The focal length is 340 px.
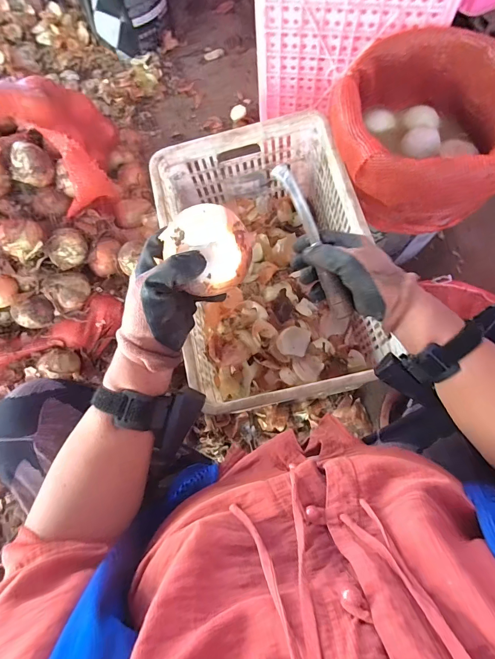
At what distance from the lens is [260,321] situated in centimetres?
65.5

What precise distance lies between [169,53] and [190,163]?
27.06 inches

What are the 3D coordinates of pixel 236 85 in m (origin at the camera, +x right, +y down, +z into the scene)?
(-0.035, -0.755, 1.049)

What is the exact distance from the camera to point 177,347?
0.365 meters

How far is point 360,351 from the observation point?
2.524ft

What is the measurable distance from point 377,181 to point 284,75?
37.2 cm

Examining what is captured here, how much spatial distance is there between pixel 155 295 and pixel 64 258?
496 millimetres

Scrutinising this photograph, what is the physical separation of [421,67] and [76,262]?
0.787 metres

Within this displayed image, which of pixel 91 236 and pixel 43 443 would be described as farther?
pixel 91 236

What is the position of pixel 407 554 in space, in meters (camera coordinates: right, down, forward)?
(0.101, 0.142, 0.214)

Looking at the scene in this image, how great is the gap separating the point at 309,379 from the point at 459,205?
409mm

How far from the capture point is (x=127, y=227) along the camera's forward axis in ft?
2.659

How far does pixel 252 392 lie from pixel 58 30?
4.209 ft

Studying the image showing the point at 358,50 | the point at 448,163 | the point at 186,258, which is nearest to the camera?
the point at 186,258

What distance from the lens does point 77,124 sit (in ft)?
2.528

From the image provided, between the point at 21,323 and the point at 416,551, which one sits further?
the point at 21,323

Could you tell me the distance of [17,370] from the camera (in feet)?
2.277

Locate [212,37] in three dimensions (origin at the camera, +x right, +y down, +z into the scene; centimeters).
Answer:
(-11.3, -95.3, 110.4)

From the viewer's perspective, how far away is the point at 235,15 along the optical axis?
111.6cm

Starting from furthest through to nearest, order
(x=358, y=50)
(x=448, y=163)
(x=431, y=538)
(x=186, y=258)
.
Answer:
(x=358, y=50), (x=448, y=163), (x=186, y=258), (x=431, y=538)

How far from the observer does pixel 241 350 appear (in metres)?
0.651

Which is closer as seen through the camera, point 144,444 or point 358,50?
point 144,444

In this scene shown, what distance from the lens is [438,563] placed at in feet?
0.634
